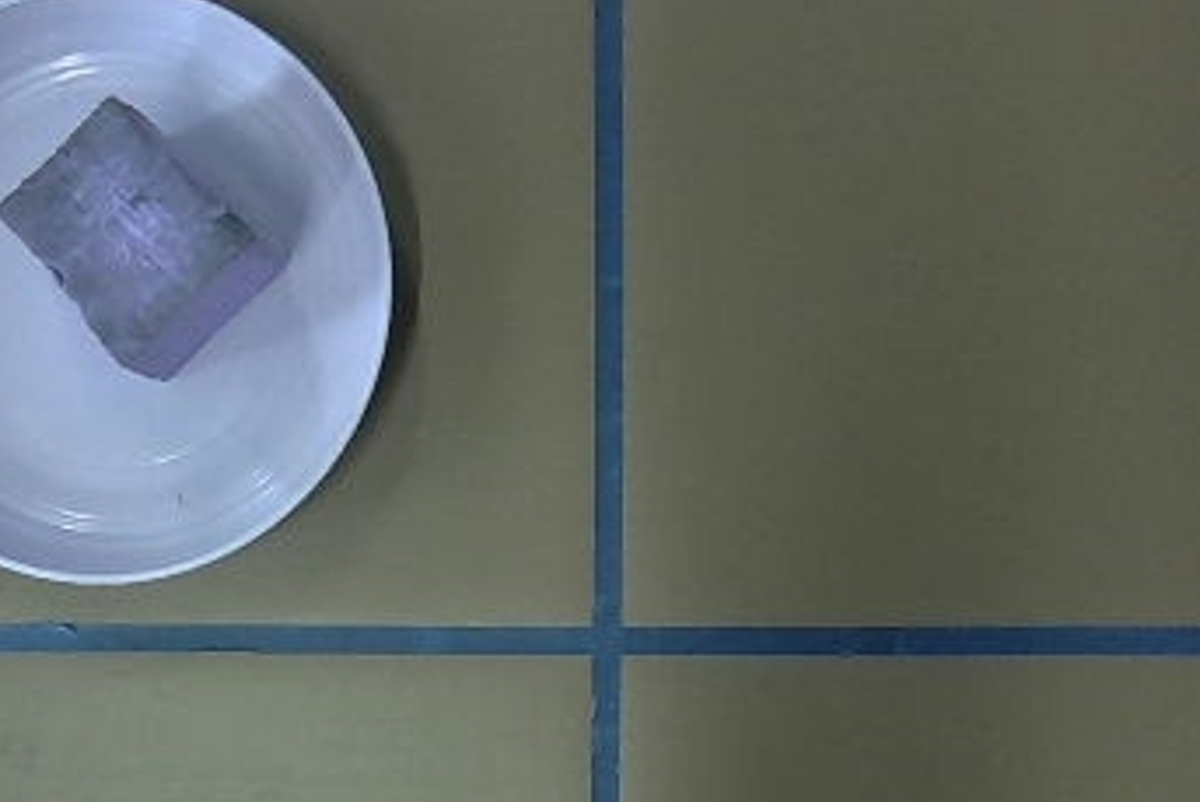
The real width of the purple block is roughly 2.8 in.
Along the camera's viewing axis, the purple block is 19.6 in out.
